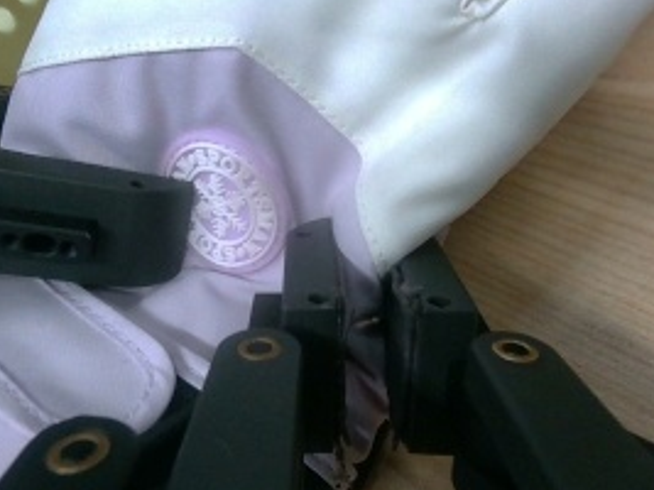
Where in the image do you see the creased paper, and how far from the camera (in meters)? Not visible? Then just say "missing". missing
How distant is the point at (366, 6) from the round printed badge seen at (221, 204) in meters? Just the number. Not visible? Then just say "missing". 0.041
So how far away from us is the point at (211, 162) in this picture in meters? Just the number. 0.092
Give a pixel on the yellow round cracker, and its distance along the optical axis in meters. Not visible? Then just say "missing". missing
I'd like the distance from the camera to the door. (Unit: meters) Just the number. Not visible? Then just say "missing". missing
